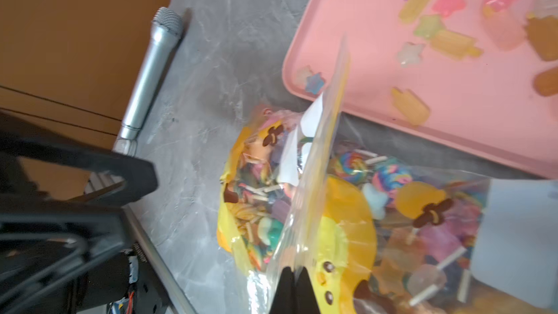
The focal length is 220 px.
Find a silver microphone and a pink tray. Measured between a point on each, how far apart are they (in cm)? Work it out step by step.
Silver microphone: pixel (167, 26), depth ≈ 38.6 cm
Pink tray: pixel (491, 118), depth ≈ 15.3 cm
Offset in the image plane ≈ 39.7 cm
Depth offset = 38.6 - 15.3 = 23.3 cm
Straight-line distance = √(offset in the image plane² + depth offset²) = √(39.7² + 23.3²) = 46.0 cm
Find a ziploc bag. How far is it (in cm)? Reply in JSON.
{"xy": [453, 262], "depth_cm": 12.3}
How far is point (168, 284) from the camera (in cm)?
30.4
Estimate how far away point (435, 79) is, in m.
0.176
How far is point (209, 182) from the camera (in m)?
0.299
